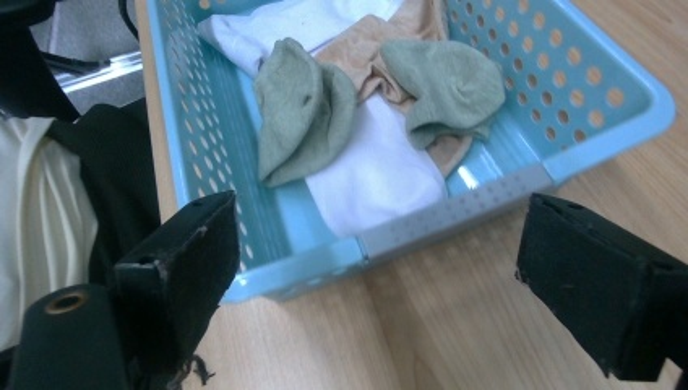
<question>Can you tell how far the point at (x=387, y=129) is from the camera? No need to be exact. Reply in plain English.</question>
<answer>The point at (x=387, y=129) sits 232 mm from the camera.</answer>
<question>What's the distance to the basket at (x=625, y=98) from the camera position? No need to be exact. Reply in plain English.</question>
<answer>The z-distance from the camera to the basket at (x=625, y=98) is 159 mm.</answer>
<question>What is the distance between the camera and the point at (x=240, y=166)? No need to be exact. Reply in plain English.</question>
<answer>In camera coordinates, the point at (x=240, y=166) has a depth of 249 mm.</answer>
